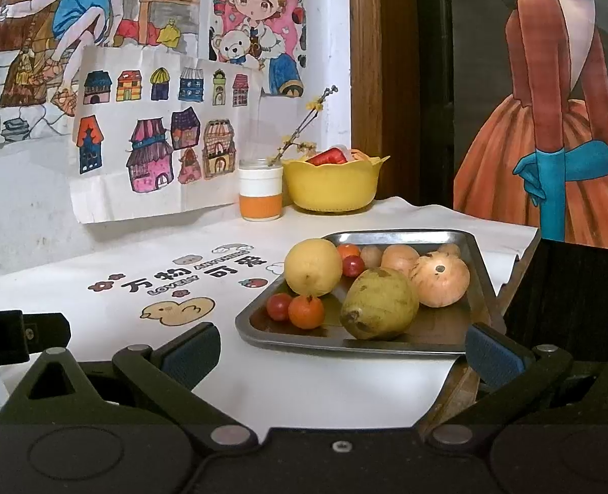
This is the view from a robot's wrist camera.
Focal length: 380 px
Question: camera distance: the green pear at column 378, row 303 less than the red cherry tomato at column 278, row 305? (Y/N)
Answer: Y.

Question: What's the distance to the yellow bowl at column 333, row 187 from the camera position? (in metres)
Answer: 0.672 m.

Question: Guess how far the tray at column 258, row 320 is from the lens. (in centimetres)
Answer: 30.7 cm.

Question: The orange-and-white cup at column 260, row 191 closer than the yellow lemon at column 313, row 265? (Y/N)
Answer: N.

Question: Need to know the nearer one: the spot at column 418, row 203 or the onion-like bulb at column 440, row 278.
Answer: The onion-like bulb at column 440, row 278.

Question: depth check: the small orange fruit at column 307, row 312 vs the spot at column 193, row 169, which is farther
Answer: The spot at column 193, row 169.

